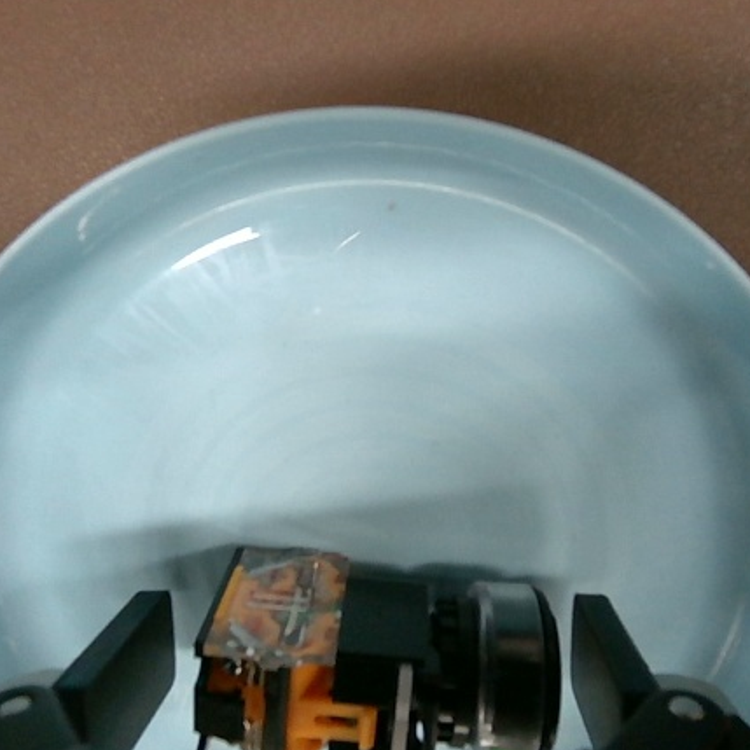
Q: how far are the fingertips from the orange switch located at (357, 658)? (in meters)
approximately 0.047 m
